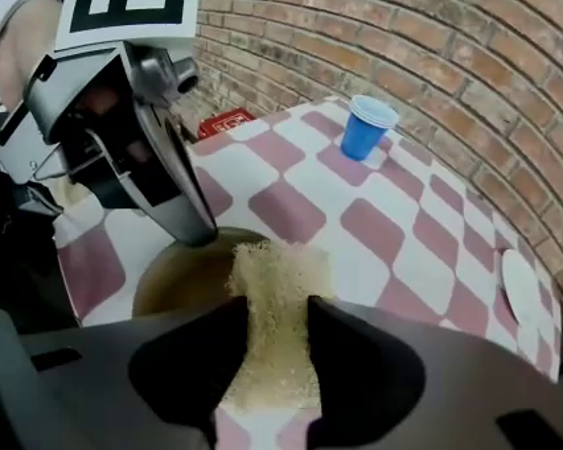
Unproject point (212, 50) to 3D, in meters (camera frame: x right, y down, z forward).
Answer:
(-0.302, -0.750, 0.649)

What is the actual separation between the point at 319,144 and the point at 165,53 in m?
0.27

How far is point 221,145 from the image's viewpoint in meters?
0.28

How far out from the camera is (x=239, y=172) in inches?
10.08

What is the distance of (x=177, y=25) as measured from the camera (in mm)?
55

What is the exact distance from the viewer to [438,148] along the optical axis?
358 millimetres

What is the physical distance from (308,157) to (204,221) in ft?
0.71

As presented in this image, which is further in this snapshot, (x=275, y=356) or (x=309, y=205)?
(x=309, y=205)

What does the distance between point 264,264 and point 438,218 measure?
307 mm

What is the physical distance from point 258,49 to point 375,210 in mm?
643

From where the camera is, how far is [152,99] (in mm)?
80

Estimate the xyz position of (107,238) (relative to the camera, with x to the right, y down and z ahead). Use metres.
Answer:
(-0.189, 0.019, 0.179)

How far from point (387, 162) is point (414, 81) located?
7.97 inches

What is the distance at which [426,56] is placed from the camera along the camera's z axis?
10.23 inches

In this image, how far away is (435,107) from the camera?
312mm

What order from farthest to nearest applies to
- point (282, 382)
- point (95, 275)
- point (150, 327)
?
point (95, 275), point (282, 382), point (150, 327)

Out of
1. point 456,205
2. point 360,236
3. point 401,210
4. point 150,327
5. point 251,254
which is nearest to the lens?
point 150,327

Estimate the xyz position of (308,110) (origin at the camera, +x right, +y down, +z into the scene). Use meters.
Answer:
(0.058, -0.239, 0.376)

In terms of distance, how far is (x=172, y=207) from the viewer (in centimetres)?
11.1

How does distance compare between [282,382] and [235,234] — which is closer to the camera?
[282,382]

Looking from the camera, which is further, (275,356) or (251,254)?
(251,254)

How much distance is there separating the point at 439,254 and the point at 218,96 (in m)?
1.01

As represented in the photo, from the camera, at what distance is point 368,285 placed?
0.21m
